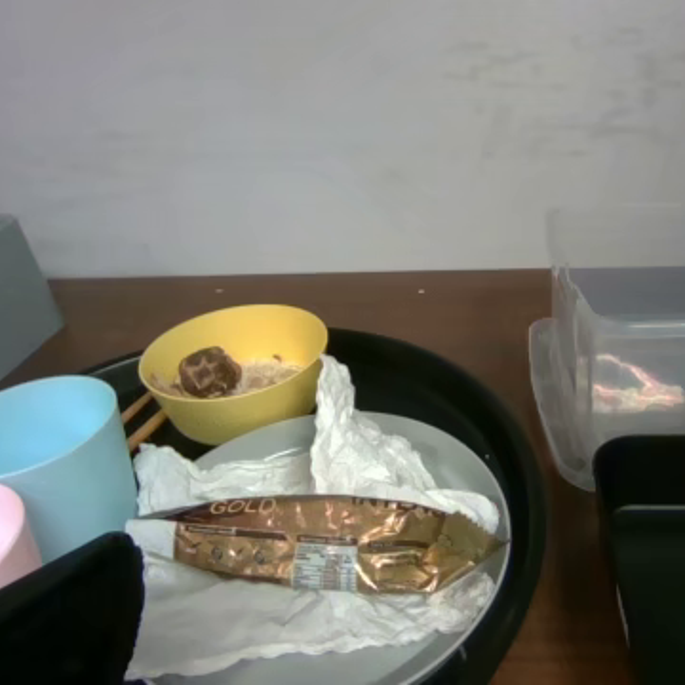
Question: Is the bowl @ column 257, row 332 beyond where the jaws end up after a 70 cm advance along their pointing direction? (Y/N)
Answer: N

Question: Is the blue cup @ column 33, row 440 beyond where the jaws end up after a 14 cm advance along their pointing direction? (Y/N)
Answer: Y

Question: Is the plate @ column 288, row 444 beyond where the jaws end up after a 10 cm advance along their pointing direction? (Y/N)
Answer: Y

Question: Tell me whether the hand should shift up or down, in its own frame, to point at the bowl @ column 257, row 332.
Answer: down

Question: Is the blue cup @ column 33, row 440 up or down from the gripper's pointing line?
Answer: down

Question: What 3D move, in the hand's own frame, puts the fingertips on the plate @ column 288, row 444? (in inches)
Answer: 3.5 in left, then 5.5 in down, then 9.4 in forward

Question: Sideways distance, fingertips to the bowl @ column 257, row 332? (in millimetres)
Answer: 131 mm left

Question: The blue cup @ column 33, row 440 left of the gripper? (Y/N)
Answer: Y

